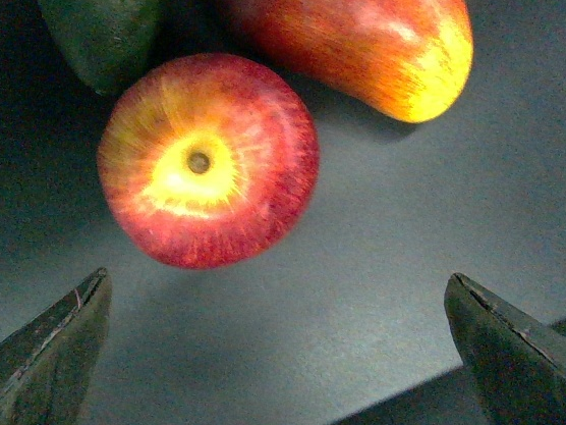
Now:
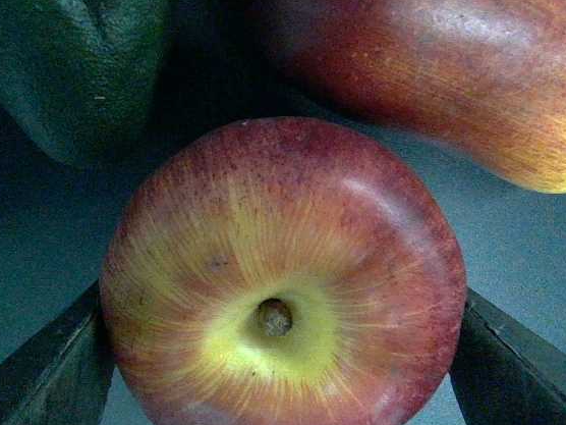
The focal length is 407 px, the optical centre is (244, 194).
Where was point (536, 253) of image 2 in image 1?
[428, 185]
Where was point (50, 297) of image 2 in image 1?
[70, 196]
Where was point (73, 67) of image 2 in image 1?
[103, 17]
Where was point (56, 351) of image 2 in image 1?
on the gripper
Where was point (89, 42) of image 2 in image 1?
[113, 2]
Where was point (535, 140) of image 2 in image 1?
[383, 73]
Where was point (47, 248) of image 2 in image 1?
[71, 160]
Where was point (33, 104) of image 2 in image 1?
[76, 40]
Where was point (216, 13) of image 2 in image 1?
[199, 3]
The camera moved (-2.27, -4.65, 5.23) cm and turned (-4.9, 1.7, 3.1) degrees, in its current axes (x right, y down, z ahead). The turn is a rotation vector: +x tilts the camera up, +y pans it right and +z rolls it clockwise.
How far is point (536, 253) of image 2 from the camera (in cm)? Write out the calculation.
Match in image 1: (428, 185)
Lens distortion: small
Corrected for the turn = (428, 185) rotated by (4.9, -1.7, -3.1) degrees = (413, 141)
Shift in x = 413 - 536 = -123 px
Pixels from centre = 413 - 244 = 169 px
Depth = (focal length · move right - pixels from centre · move ahead) / shift = (407 · (-2.27) - 169 · 5.23) / (-123) = (-923.89 - 883.87) / (-123) = -1807.76 / (-123) = 14.7 cm
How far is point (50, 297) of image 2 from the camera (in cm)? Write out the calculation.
Match in image 1: (70, 196)
Lens distortion: small
Corrected for the turn = (70, 196) rotated by (4.9, -1.7, -3.1) degrees = (55, 171)
Shift in y = 171 - 297 = -126 px
Pixels from centre = 171 - 194 = -23 px
Depth = (focal length · move down - pixels from centre · move ahead) / shift = (407 · (-4.65) - (-23) · 5.23) / (-126) = (-1892.55 - (-120.29)) / (-126) = -1772.26 / (-126) = 14.1 cm
